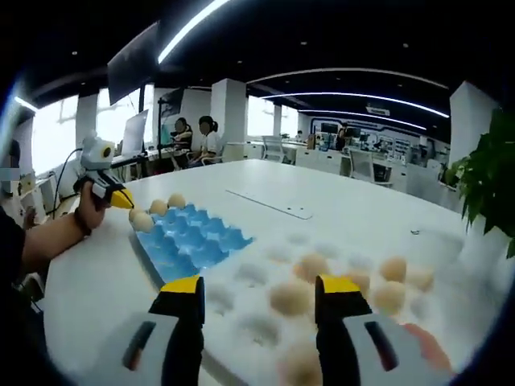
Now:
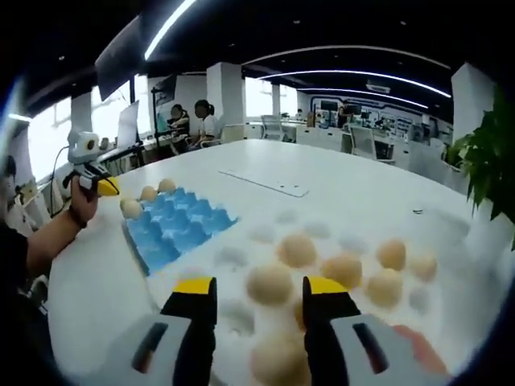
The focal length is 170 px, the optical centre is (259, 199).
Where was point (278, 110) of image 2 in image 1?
[279, 131]
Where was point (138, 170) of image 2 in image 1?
[141, 181]
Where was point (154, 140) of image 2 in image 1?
[156, 151]
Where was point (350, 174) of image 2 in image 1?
[351, 197]
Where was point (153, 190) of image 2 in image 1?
[163, 203]
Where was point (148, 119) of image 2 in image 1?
[151, 129]
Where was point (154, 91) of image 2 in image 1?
[160, 102]
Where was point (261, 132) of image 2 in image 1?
[262, 152]
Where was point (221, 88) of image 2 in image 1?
[225, 105]
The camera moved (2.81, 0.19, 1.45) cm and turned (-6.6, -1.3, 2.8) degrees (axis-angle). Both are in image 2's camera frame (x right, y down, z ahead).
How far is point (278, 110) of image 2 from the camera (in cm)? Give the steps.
Same point in image 1: (279, 131)
Lens distortion: too large to triangulate
Estimated depth: about 542.1 cm
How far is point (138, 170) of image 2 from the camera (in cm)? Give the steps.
Same point in image 1: (141, 181)
Lens distortion: too large to triangulate
Estimated depth: about 63.6 cm
